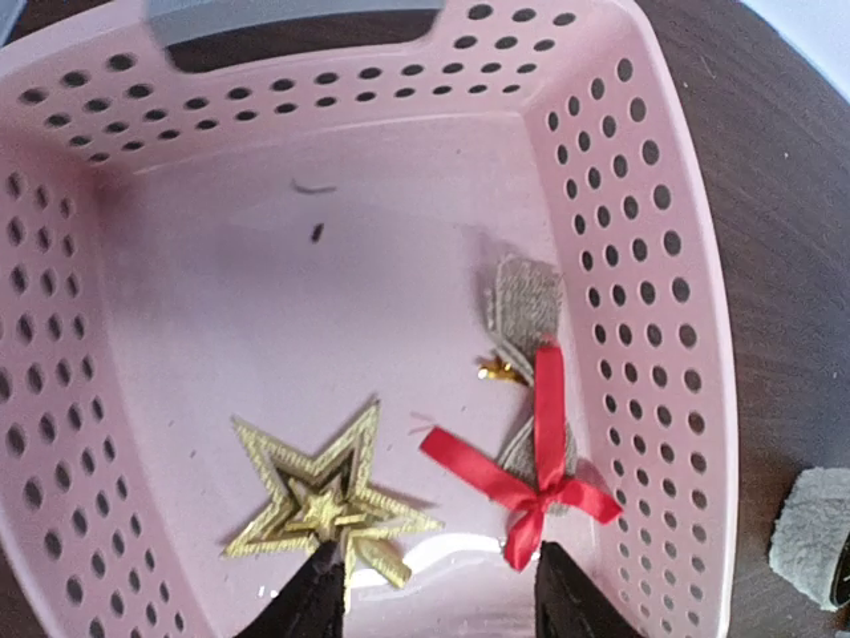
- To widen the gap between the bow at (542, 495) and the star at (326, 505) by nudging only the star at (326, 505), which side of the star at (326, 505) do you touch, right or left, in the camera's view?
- right
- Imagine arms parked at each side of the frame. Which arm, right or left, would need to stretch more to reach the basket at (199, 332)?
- right
